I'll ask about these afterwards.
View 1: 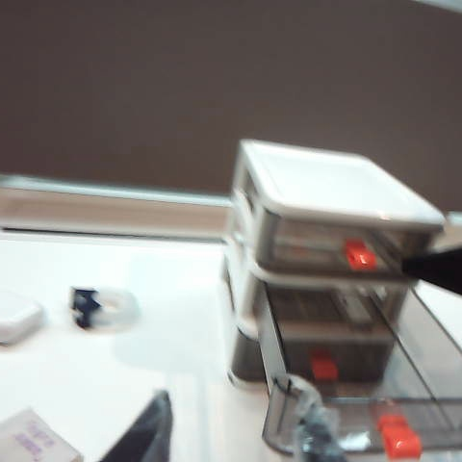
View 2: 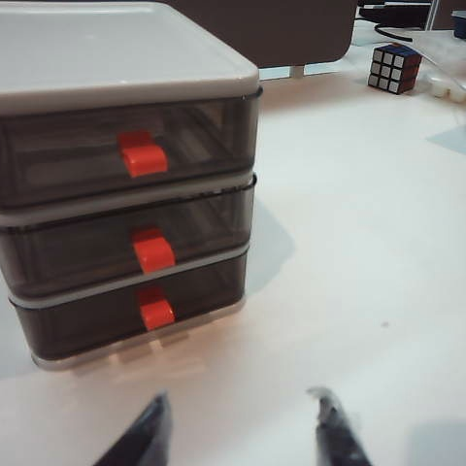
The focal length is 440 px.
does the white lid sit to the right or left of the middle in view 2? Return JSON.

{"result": "left"}

